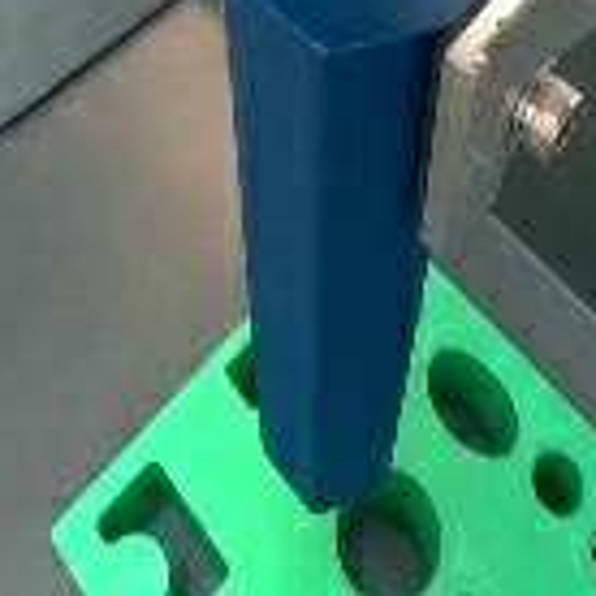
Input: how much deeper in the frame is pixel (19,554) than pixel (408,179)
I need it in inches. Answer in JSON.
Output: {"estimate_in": 10}
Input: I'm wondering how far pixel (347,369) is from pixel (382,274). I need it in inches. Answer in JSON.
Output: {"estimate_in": 1}
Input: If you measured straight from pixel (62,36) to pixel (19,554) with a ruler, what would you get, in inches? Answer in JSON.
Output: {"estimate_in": 12}
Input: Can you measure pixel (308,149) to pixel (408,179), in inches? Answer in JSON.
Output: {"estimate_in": 1}
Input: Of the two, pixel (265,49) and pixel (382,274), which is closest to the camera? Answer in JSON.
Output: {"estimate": "pixel (265,49)"}
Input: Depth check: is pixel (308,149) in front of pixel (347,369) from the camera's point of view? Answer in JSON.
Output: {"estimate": true}
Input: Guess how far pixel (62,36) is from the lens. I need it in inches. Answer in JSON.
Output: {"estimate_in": 21}
